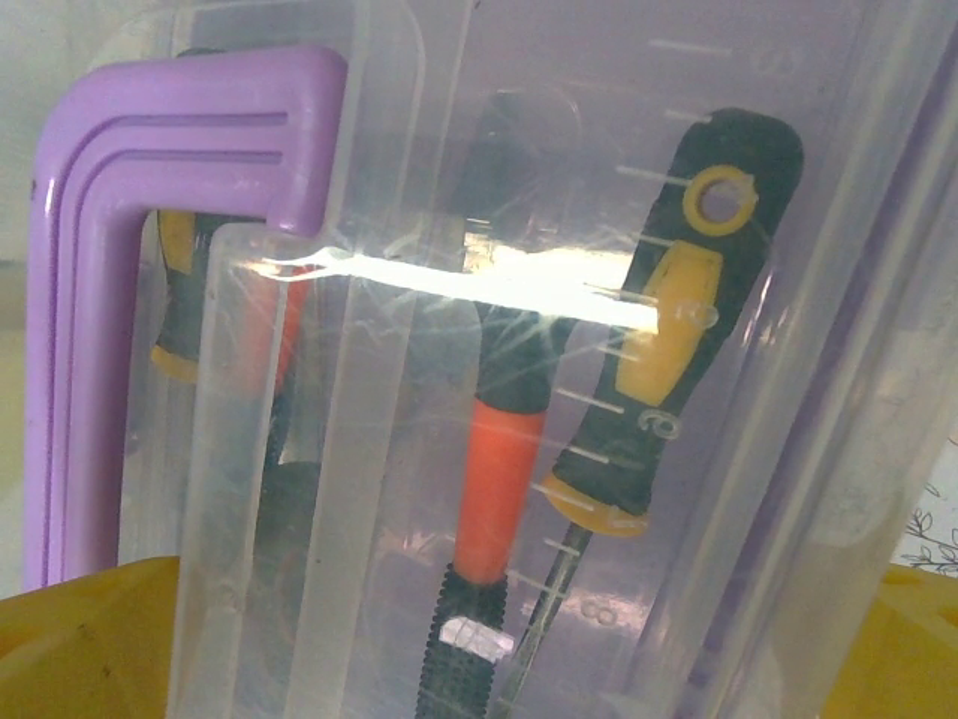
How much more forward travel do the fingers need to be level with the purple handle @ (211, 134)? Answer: Around 0.023 meters.
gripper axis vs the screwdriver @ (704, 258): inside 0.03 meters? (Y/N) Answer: N.
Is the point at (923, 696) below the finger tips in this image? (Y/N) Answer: Y.
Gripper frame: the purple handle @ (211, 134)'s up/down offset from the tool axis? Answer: Up: 0.066 meters.
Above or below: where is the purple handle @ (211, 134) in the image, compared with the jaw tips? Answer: Above.
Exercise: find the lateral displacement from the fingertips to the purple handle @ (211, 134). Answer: Left: 0.041 meters.
